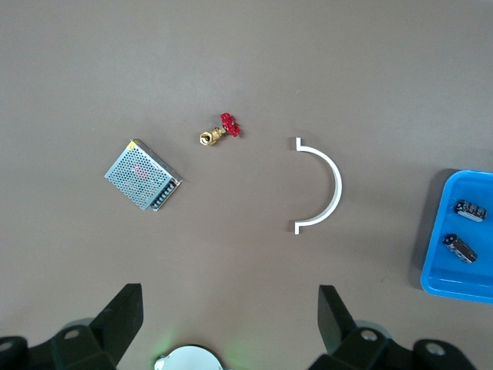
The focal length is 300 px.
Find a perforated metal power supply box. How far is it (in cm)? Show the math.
Position in the image: (142, 176)
Edge pixels: (119, 155), (167, 197)
Apparent size = √((167 - 119)² + (197 - 155)²) = 64 px
Real size ≈ 12.9 cm
Depth = focal length · real size / apparent size = 300 · 12.9 / 64 = 60.5 cm
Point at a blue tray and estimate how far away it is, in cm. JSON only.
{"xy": [451, 277], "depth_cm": 63.3}
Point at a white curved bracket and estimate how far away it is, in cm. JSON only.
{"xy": [300, 148], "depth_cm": 58.8}
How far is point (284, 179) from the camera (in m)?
0.624
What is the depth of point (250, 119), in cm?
60.7
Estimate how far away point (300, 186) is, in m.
0.624
